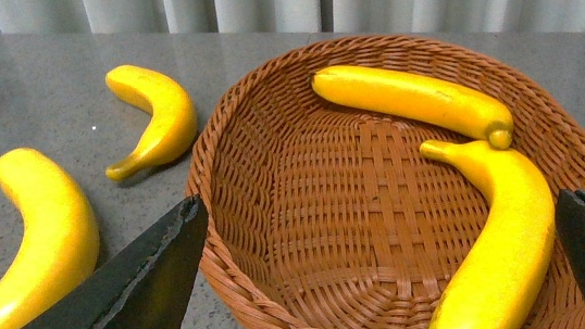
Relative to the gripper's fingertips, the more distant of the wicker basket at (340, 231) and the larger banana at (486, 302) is the wicker basket.
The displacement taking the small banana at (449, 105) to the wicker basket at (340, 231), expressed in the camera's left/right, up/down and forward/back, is 9 centimetres left, 8 centimetres down and 7 centimetres back.
